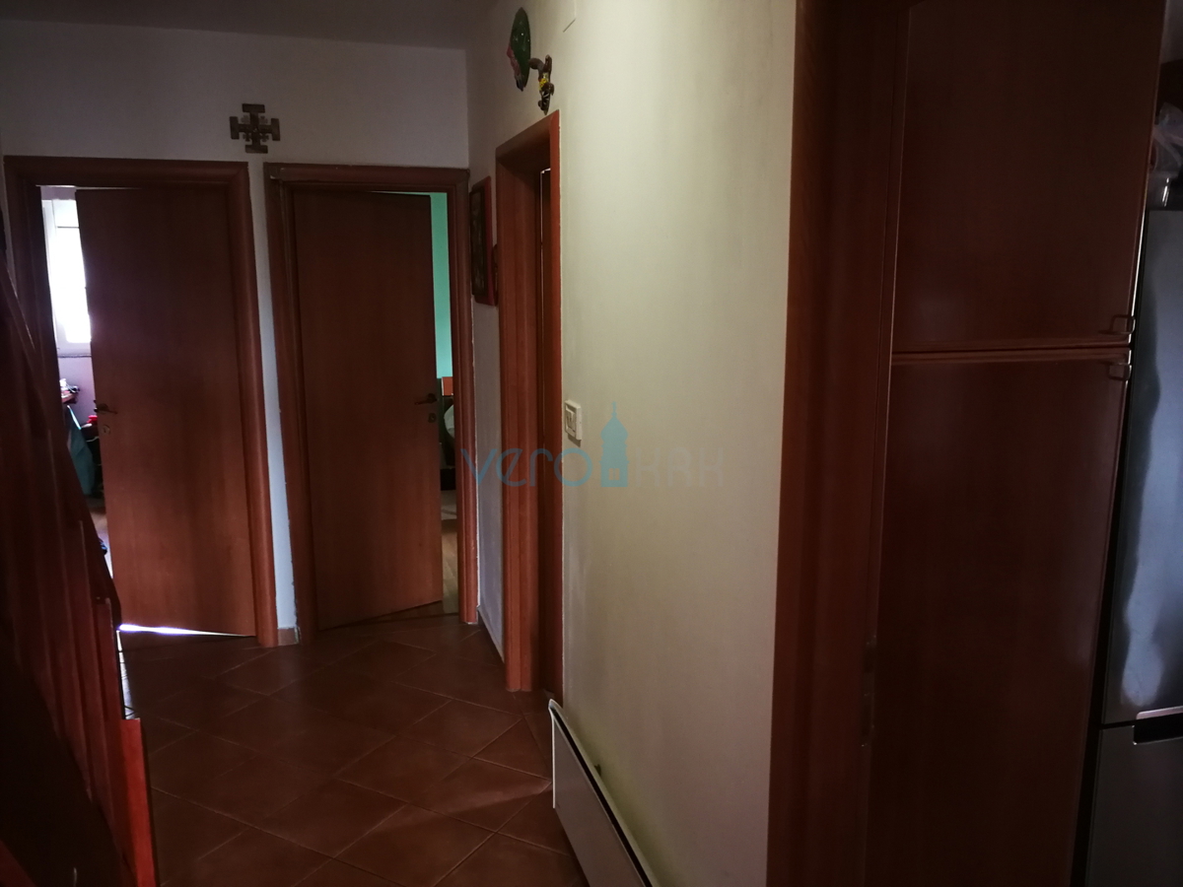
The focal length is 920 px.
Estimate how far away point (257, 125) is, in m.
3.843
